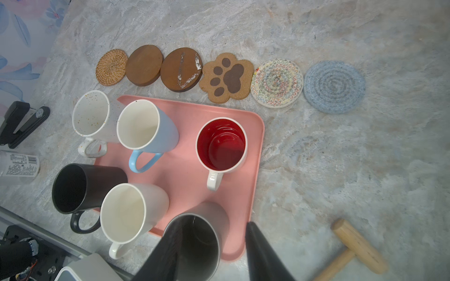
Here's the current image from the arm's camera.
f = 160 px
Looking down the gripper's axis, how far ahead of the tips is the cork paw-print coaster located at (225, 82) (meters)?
0.323 m
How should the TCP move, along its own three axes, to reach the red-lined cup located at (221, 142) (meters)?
0.010 m to the right, 0.064 m down and 0.231 m forward
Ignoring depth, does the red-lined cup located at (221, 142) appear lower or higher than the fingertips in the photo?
higher
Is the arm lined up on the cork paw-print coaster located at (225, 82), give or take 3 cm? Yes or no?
no
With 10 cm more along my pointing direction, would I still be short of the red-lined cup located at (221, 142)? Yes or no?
yes
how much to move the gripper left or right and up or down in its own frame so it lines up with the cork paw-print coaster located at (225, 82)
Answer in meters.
0.022 m to the right and 0.037 m up
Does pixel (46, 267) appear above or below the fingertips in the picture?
below
